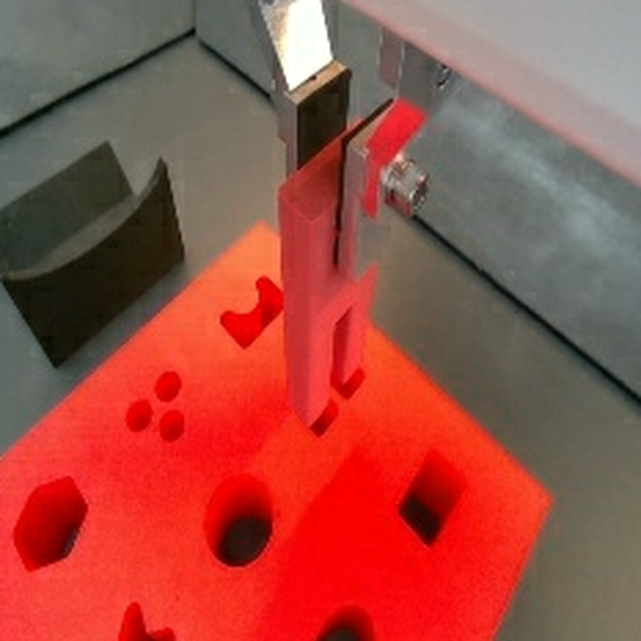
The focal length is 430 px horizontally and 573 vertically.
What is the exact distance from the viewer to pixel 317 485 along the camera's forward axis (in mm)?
229

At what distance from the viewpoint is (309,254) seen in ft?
0.416

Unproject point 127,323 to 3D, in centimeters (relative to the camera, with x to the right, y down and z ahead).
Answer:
(-15.0, 0.2, 33.1)

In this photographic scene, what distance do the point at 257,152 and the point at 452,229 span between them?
0.199 meters

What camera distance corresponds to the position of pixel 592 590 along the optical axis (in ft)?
0.852

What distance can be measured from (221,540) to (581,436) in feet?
0.823

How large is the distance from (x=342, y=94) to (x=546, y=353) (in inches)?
10.92

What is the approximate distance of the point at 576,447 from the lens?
302 millimetres

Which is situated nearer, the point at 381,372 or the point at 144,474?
the point at 144,474

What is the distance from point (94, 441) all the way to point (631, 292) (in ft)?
1.209

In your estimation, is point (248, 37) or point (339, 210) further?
point (248, 37)

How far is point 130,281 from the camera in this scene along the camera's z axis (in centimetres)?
32.8

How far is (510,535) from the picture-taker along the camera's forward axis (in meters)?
0.224

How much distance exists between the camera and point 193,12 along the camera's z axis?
531mm

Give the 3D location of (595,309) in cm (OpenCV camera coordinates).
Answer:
(20.8, -0.6, 33.0)

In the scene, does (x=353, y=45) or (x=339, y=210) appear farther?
(x=353, y=45)

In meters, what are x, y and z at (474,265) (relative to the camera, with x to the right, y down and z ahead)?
(0.133, -0.036, 0.375)

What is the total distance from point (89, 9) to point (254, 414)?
1.394 feet

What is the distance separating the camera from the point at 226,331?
284mm

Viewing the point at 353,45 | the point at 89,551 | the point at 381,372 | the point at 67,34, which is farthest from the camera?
the point at 67,34

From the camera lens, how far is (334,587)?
20.7 cm

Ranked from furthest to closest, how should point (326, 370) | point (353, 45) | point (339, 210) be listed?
point (353, 45) > point (326, 370) > point (339, 210)

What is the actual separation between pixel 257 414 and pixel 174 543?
2.60 inches
